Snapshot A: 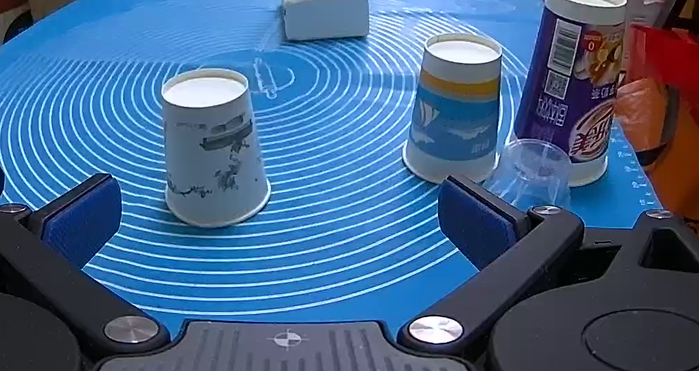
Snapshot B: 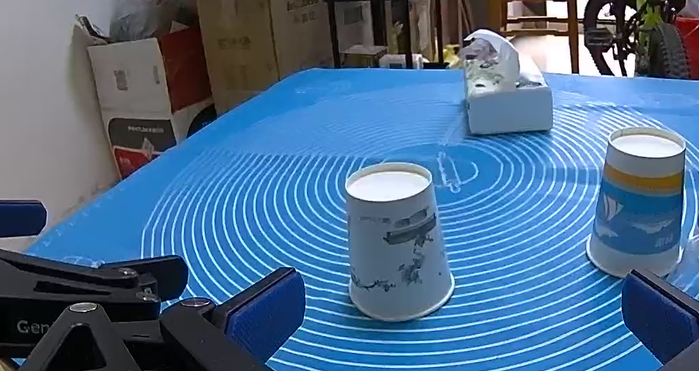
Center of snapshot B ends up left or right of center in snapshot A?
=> left
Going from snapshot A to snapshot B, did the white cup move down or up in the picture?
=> down
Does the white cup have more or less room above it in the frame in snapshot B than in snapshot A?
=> more
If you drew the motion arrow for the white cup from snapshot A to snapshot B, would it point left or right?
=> right
